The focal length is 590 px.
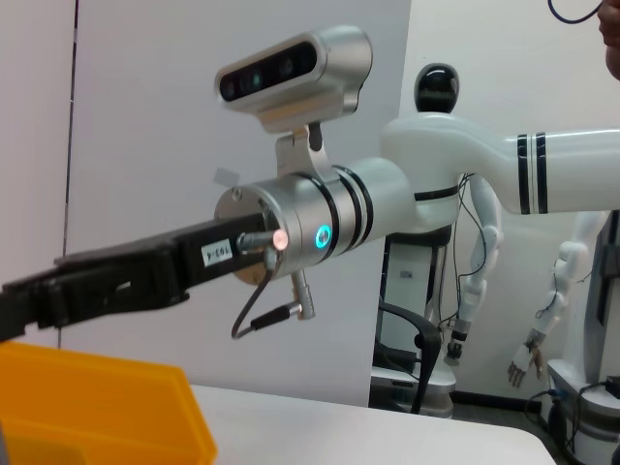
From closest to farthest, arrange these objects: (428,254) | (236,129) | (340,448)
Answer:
1. (340,448)
2. (236,129)
3. (428,254)

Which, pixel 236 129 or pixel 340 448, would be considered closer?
pixel 340 448

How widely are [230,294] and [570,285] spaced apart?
1.876 metres

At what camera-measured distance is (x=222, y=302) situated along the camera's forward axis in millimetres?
735

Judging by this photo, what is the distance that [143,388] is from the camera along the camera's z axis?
45.1 cm

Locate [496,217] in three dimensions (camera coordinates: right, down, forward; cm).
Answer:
(72.3, -6.7, 223.0)

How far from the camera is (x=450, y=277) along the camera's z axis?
2.615 metres

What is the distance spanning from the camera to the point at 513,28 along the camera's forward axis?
249.1 centimetres

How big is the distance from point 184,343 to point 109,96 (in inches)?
12.39

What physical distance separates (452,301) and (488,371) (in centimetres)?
40.1

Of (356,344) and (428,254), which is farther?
(428,254)

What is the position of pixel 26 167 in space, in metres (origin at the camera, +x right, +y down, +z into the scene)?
(-0.300, -0.074, 0.646)

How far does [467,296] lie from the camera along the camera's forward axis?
227.2cm

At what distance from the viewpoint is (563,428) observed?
2.417 metres

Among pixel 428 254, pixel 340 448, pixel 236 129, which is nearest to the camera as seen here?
pixel 340 448

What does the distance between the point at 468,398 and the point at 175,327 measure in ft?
7.600

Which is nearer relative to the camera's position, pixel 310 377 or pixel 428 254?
pixel 310 377

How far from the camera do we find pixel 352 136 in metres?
0.704

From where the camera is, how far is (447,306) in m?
2.631

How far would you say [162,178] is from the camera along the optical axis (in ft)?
2.365

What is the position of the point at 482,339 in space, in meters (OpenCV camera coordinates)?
(0.822, 0.480, 2.727)

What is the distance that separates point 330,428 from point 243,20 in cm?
47.5

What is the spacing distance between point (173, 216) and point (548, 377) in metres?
2.375
